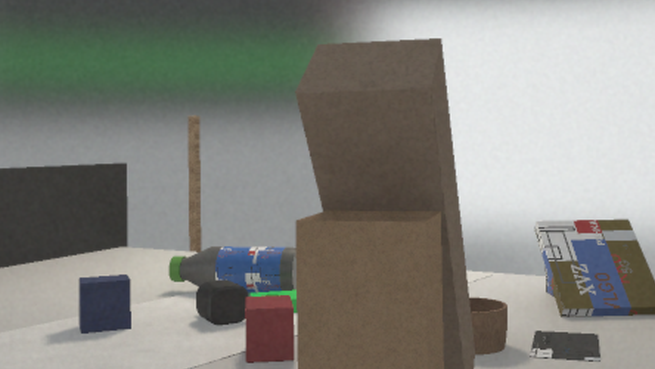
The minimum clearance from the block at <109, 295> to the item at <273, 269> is 13 cm.
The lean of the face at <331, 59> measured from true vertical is 55°.
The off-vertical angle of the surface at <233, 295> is 2°.
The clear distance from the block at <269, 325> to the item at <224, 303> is 8 cm.
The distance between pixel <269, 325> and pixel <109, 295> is 20 cm.
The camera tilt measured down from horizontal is 3°.
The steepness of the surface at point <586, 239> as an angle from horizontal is 42°.
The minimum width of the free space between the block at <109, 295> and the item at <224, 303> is 6 cm.
